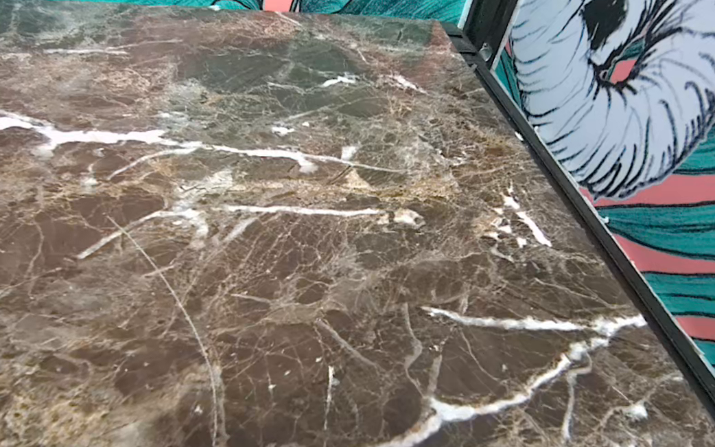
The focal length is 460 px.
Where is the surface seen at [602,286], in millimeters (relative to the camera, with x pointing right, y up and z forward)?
(132, -33, 250)

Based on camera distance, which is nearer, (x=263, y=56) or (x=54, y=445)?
(x=54, y=445)

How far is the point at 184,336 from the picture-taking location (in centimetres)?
18.4

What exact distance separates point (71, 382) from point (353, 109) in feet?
0.72

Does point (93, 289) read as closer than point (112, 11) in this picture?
Yes

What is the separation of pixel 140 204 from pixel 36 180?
50 mm

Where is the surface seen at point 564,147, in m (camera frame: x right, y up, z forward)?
(0.175, 0.058, 0.401)

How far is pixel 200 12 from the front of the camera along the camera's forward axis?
36.0 cm

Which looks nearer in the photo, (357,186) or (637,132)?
(357,186)

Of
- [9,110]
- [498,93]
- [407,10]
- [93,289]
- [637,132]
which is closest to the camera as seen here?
[93,289]

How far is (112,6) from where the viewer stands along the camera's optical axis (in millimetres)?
341

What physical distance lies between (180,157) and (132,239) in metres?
0.06

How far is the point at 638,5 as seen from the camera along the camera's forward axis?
338mm

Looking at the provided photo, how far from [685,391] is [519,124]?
19.7 cm

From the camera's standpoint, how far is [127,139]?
25.3cm

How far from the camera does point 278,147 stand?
0.27 meters

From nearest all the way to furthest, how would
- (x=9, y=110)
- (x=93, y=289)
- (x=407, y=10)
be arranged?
1. (x=93, y=289)
2. (x=9, y=110)
3. (x=407, y=10)

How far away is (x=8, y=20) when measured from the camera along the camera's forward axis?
304mm

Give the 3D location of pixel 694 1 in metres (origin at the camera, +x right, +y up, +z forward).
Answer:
(0.208, 0.126, 0.302)

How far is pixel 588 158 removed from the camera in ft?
1.23

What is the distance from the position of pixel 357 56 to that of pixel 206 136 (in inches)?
5.69

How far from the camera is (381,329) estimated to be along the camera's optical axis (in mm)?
204

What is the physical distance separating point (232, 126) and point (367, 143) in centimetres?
8.2
